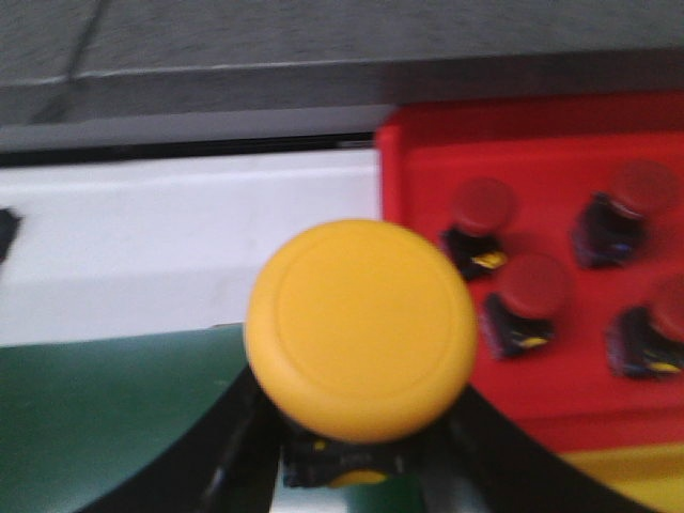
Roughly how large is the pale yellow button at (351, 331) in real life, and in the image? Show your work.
True size ≈ 3.5 cm
Endpoints: (246, 331), (476, 331)
Size in pixels = 476 - 246 = 230 px
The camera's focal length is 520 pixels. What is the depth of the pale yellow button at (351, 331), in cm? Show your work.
Distance = focal length × true size / size in pixels = 520 × 3.5 / 230 = 7.9 cm
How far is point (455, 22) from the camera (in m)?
0.358
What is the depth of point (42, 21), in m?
0.385
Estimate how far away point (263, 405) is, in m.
0.089
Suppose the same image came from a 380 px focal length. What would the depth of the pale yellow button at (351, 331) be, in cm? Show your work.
Distance = focal length × true size / size in pixels = 380 × 3.5 / 230 = 5.8 cm
